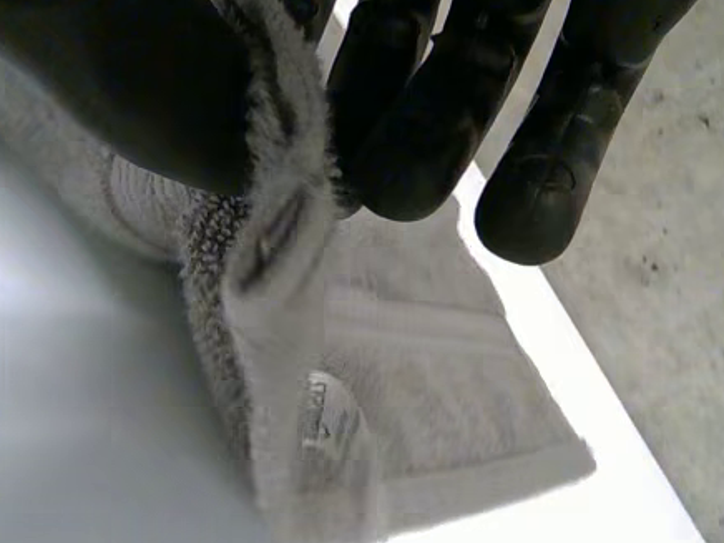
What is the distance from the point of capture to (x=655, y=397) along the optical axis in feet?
1.725

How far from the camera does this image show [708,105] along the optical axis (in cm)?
51.5

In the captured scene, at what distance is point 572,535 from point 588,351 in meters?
0.210

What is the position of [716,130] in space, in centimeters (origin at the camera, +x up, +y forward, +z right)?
(10.7, 51.1, 26.8)

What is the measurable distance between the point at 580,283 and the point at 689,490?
6.98 inches

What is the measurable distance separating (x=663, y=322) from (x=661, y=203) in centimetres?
9.4

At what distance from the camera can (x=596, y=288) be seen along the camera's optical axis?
555 mm

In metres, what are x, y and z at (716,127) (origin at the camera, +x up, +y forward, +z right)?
(0.110, 0.511, 0.268)

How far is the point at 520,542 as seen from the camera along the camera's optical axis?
332 millimetres

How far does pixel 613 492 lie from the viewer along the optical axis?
1.434ft

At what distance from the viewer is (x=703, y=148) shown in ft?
1.691

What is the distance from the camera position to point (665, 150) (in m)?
0.531

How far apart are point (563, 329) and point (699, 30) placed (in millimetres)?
254

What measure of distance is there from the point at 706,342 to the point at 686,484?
108 millimetres

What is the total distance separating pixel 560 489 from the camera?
384 millimetres

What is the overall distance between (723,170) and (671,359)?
148mm

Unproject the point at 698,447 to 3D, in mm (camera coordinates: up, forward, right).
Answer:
(-133, 507, 252)

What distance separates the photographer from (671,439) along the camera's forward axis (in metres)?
0.518
